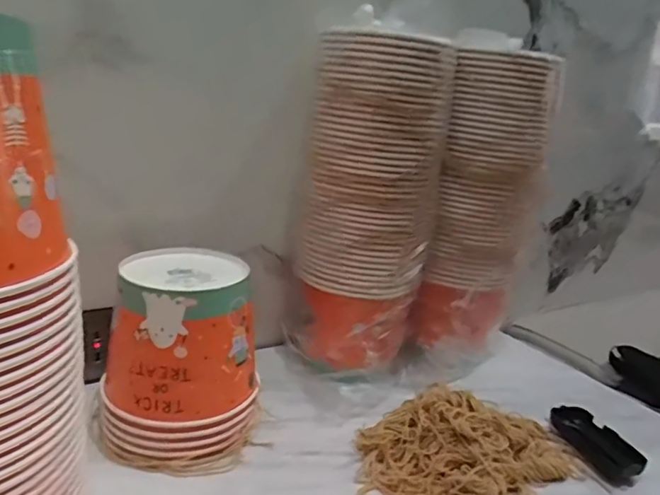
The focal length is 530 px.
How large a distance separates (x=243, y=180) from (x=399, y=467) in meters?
0.447

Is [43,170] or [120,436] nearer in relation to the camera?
[43,170]

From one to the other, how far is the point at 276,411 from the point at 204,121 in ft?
1.359

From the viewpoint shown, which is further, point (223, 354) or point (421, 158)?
point (421, 158)

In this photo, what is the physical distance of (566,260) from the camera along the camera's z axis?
119.4cm

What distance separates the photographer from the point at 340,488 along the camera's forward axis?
0.517 meters

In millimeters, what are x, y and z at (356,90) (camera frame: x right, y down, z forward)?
(30, -178, 601)

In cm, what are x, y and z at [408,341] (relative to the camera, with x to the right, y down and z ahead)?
(11.0, 13.0, 73.9)

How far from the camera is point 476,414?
1.822ft

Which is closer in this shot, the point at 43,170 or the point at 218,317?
the point at 43,170

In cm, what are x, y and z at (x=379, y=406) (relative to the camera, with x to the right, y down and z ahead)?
(6.3, 20.3, 67.8)

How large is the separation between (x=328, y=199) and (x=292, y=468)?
0.305 meters

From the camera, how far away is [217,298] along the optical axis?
515 millimetres

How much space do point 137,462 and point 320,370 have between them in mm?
254

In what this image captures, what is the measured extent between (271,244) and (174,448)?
13.70 inches

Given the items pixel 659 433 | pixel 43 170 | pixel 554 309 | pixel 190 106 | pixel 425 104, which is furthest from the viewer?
pixel 554 309

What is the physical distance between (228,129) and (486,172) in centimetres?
36.2

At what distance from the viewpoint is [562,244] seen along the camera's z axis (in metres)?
1.166

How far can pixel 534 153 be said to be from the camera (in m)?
0.669

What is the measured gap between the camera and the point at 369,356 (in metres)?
0.660

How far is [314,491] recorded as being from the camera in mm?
511

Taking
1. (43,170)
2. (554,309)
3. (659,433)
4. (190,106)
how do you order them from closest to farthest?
(43,170) → (659,433) → (190,106) → (554,309)

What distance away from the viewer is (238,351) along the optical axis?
1.768ft
